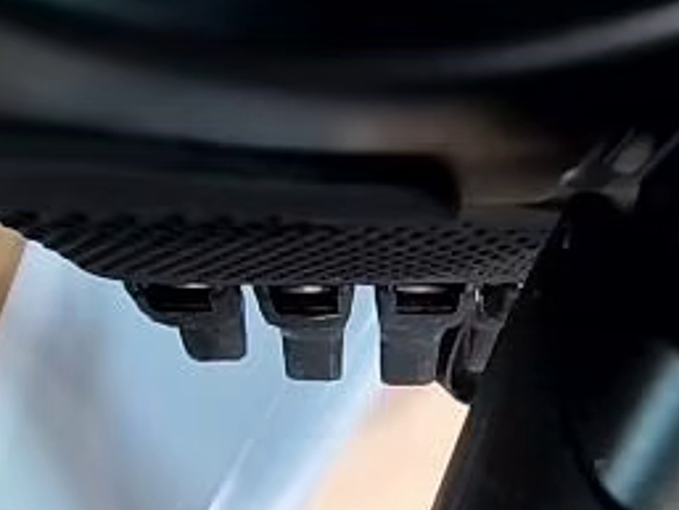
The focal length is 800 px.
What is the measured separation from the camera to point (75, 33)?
0.063 meters

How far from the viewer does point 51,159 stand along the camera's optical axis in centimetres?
7.2

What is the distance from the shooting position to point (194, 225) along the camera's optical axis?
0.280ft

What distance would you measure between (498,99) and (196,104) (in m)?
0.023

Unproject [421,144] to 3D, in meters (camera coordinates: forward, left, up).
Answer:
(0.067, -0.007, 0.008)

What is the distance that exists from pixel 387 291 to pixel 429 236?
0.144ft

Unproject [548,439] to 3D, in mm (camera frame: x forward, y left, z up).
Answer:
(64, -17, -15)

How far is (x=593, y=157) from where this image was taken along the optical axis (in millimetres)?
66

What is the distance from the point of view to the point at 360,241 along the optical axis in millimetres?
86

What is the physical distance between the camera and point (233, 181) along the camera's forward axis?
0.071m

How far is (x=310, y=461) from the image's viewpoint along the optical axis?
308 mm

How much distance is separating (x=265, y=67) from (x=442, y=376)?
9.9cm

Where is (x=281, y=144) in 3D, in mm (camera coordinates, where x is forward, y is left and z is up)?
(67, 4, 8)

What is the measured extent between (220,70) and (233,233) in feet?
0.086

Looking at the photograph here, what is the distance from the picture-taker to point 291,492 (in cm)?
31.4

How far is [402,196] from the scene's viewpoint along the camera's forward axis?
7.3 centimetres
